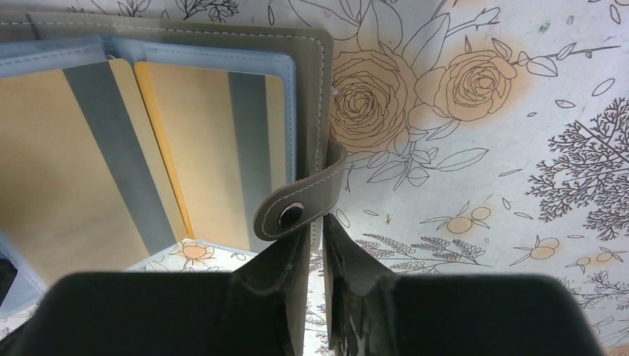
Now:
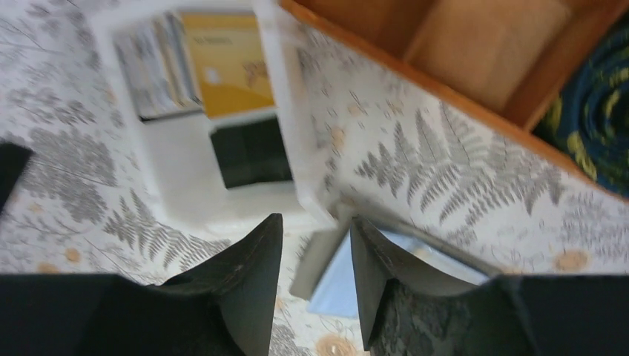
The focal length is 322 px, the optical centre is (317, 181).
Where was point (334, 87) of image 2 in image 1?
out of view
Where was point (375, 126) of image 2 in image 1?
out of view
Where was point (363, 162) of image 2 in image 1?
out of view
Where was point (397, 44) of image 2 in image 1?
out of view
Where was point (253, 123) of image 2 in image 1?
out of view
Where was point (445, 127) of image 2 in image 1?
out of view
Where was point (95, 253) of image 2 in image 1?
out of view
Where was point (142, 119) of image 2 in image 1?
out of view
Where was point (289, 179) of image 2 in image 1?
out of view
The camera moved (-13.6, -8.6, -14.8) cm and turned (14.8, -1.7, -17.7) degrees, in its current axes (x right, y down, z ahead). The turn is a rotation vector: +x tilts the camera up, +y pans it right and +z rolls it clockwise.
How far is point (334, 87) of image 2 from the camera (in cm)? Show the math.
Same point in image 1: out of view, so can't triangulate
Depth by eye ≈ 25.4 cm
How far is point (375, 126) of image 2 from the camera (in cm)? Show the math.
Same point in image 1: out of view, so can't triangulate
Depth by eye ≈ 25.6 cm
